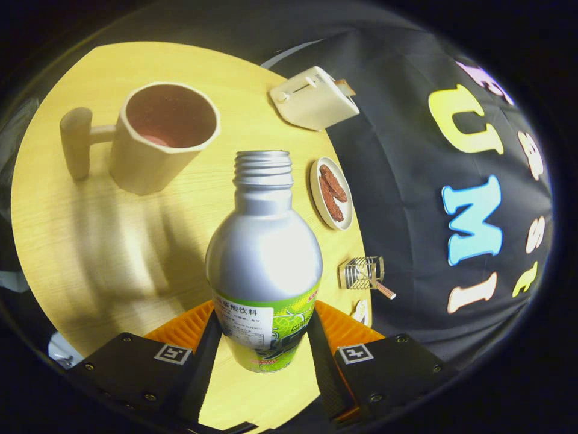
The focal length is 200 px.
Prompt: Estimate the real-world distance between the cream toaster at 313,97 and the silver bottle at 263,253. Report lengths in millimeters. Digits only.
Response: 446

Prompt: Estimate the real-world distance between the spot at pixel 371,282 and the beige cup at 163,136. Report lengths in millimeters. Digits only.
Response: 496

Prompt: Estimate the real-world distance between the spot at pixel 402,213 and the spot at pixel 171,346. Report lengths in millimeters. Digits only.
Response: 774

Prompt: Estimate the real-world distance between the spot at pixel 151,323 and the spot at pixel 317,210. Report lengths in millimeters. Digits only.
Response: 393

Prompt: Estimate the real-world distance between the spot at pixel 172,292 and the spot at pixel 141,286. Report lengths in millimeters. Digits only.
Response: 36

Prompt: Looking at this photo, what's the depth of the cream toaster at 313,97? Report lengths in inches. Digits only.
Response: 14.6

